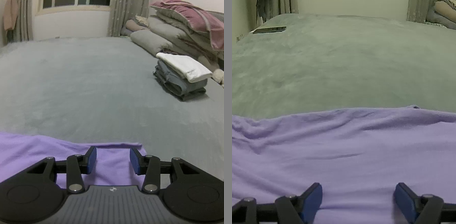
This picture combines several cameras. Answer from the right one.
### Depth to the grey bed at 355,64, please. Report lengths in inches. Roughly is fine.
Estimated at 16 inches.

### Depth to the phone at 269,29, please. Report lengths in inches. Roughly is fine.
Estimated at 33 inches.

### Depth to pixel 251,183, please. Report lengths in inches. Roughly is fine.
Estimated at 6 inches.

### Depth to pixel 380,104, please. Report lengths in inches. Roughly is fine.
Estimated at 11 inches.

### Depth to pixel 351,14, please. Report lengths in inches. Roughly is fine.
Estimated at 89 inches.

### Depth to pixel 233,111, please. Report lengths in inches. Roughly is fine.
Estimated at 10 inches.

